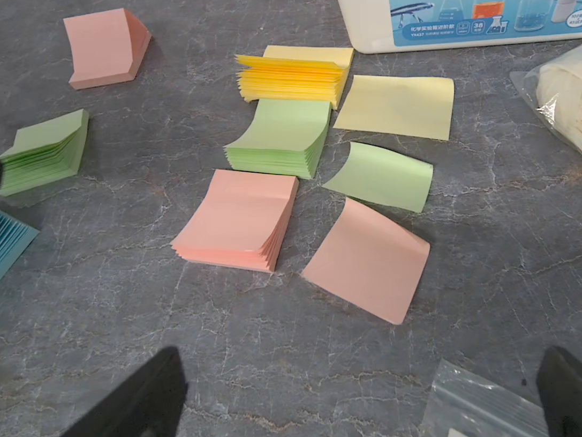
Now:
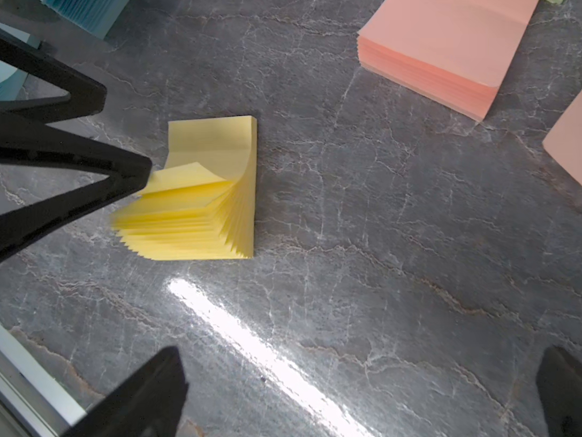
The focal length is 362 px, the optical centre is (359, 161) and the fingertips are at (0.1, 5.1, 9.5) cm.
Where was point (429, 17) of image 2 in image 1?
[223, 215]
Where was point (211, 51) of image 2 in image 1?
[74, 287]
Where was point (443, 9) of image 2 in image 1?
[233, 206]
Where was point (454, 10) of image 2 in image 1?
[241, 205]
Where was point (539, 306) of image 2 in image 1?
[332, 400]
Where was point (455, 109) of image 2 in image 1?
[255, 269]
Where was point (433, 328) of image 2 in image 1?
out of view
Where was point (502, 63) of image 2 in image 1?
[267, 230]
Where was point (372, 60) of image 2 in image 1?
[190, 255]
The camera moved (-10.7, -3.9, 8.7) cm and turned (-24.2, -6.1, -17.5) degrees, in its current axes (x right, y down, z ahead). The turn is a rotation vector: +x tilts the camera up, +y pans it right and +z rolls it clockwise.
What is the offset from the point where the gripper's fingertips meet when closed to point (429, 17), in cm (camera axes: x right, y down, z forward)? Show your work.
In image 1: (223, 215)
Lens distortion: small
With the camera's turn undone = (223, 215) rotated by (24.2, 6.1, 17.5) degrees = (274, 23)
Parallax in x = 274 - 429 = -155 px
Pixels from centre = 274 - 359 = -85 px
Depth = (focal length * move right - pixels from centre * move ahead) / parallax = (362 * (-10.7) - (-85) * 8.7) / (-155) = (-3873.4 - (-739.5)) / (-155) = -3133.9 / (-155) = 20.2 cm
Right of the camera ~ 3.9 cm
Down from the camera ~ -7.5 cm
From the fingertips = (right, down, depth) - fingertips = (3.9, -7.5, 20.2) - (0.1, 5.1, 9.5) = (3.8, -12.6, 10.7) cm
Between the fingers? no
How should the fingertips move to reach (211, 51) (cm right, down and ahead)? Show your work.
In image 1: (74, 287)
Lens distortion: small
With the camera's turn undone = (74, 287) rotated by (24.2, 6.1, 17.5) degrees = (133, 50)
Parallax in x = 133 - 211 = -78 px
Pixels from centre = 133 - 359 = -226 px
Depth = (focal length * move right - pixels from centre * move ahead) / parallax = (362 * (-10.7) - (-226) * 8.7) / (-78) = (-3873.4 - (-1966.2)) / (-78) = -1907.2 / (-78) = 24.5 cm
Right of the camera ~ -10.0 cm
Down from the camera ~ -7.0 cm
From the fingertips = (right, down, depth) - fingertips = (-10.0, -7.0, 24.5) - (0.1, 5.1, 9.5) = (-10.1, -12.1, 15.0) cm
Between the fingers? no
